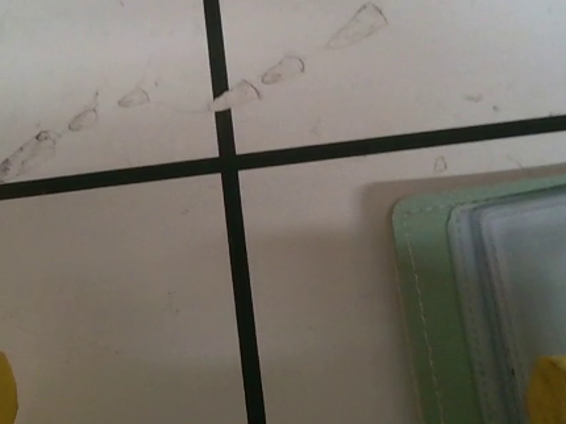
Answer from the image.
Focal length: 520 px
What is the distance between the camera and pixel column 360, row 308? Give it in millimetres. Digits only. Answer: 116
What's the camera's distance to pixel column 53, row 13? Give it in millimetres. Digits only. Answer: 124
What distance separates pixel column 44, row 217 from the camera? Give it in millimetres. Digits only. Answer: 118
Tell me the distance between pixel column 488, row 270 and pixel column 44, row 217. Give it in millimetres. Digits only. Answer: 99
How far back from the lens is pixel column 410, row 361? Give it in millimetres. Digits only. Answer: 115
